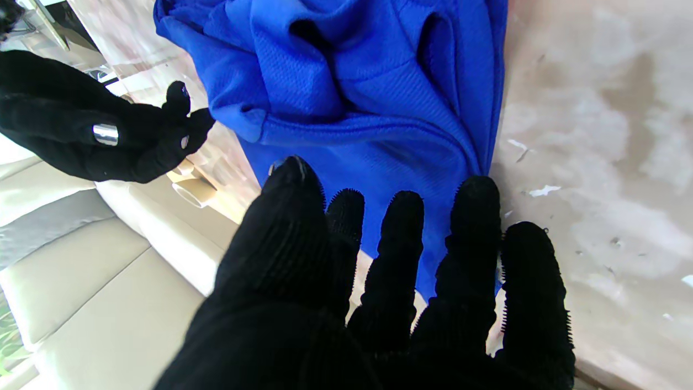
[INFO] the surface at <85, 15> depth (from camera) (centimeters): 54
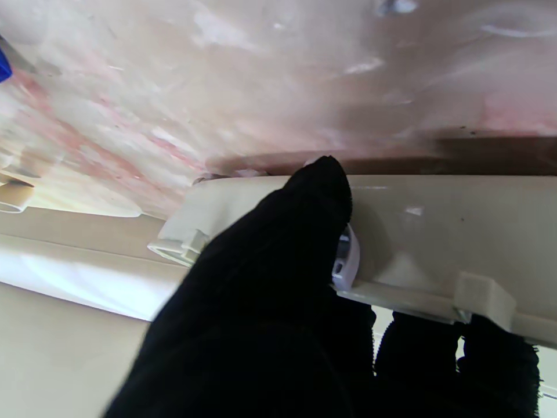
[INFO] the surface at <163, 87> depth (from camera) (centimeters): 17
